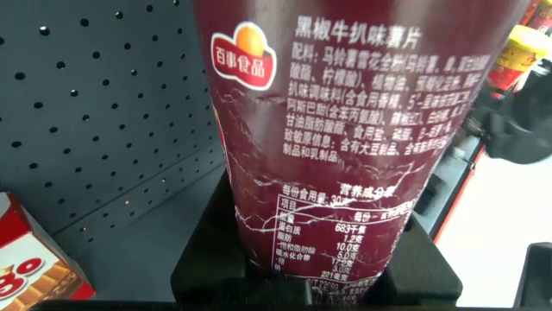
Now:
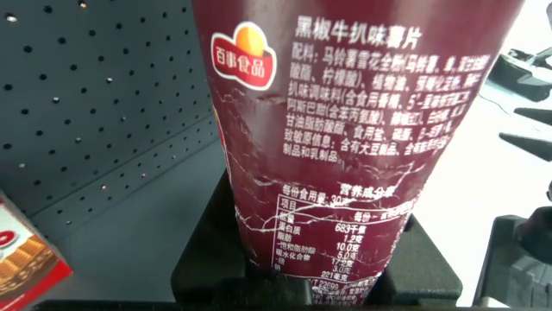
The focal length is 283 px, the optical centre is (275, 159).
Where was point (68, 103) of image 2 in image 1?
[97, 119]
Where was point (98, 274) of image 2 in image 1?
[120, 295]
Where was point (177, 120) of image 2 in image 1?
[204, 133]
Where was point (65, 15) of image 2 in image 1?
[100, 28]
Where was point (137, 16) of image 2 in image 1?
[173, 28]
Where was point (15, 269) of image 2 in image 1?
[39, 295]
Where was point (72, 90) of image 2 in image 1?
[103, 106]
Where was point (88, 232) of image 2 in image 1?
[110, 249]
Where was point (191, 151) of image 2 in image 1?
[216, 164]
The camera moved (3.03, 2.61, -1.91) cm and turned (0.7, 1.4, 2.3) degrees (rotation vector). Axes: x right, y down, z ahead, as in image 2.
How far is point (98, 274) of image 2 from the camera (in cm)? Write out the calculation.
Match in image 1: (120, 295)
Lens distortion: small
Without the rotation = (120, 295) rotated by (-0.7, -1.4, -2.3) degrees = (116, 308)
Shift in y = 308 - 274 = 34 px
Pixels from centre = 308 - 159 = 149 px
Depth = (focal length * move down - pixels from centre * move ahead) / shift = (283 * 2.61 - 149 * (-1.91)) / 34 = (738.63 - (-284.59)) / 34 = 1023.22 / 34 = 30.1 cm
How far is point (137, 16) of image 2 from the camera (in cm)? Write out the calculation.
Match in image 1: (173, 28)
Lens distortion: small
Without the rotation = (173, 28) rotated by (-0.7, -1.4, -2.3) degrees = (161, 35)
Shift in x = 161 - 137 = 24 px
Pixels from centre = 161 - 275 = -114 px
Depth = (focal length * move right - pixels from centre * move ahead) / shift = (283 * 3.03 - (-114) * (-1.91)) / 24 = (857.49 - 217.74) / 24 = 639.75 / 24 = 26.7 cm
